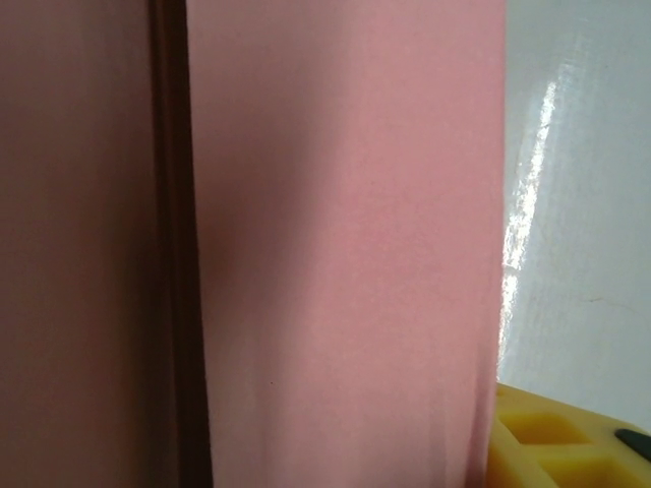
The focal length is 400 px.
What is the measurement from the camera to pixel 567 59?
0.534 feet

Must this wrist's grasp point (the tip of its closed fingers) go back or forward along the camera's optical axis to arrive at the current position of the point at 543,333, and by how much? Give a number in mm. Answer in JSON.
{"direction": "forward", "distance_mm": 72}

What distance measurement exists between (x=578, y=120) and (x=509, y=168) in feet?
0.116

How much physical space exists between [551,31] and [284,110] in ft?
0.534

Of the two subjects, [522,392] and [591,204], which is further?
[591,204]

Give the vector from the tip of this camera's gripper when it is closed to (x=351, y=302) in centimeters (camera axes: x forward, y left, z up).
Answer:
(-3.8, -0.2, 2.7)

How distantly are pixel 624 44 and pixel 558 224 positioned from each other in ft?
0.258

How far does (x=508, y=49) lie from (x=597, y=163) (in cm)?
6.0

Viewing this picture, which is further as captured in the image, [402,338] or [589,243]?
[589,243]

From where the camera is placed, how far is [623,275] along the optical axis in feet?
0.545

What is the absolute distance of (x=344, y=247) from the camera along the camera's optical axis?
0.180ft

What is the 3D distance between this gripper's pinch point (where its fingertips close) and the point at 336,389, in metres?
0.040

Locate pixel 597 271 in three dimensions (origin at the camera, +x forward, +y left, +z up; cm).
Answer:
(16.6, -11.4, -1.2)

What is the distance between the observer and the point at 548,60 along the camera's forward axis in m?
0.163

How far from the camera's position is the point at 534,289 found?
165 mm

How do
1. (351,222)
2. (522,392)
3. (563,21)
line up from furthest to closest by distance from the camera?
1. (563,21)
2. (522,392)
3. (351,222)

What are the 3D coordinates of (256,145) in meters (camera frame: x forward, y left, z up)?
(0.052, 0.009, 0.013)

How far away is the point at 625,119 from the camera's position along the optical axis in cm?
16.4

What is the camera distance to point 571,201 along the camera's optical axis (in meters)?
0.165

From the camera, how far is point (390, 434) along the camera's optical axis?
5.7cm

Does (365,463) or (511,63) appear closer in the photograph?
(365,463)

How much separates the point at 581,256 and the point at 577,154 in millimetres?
43

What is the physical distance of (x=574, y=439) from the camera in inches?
2.49

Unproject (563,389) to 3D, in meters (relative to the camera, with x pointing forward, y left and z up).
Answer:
(0.167, -0.100, -0.062)

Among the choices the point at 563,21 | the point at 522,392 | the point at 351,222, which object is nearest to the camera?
the point at 351,222

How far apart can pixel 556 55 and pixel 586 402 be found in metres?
0.145
